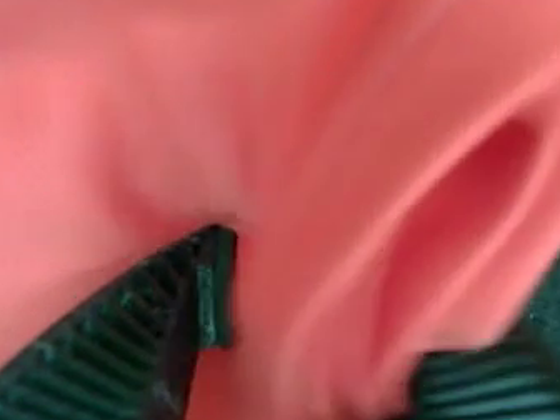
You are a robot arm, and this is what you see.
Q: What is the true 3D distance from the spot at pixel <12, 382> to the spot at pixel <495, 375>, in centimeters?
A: 5.9
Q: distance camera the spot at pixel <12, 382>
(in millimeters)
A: 92
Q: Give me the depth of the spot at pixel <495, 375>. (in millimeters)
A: 98
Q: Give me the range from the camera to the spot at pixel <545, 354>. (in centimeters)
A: 10.0
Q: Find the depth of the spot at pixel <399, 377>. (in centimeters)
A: 10.1
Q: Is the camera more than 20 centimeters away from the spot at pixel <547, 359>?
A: No.
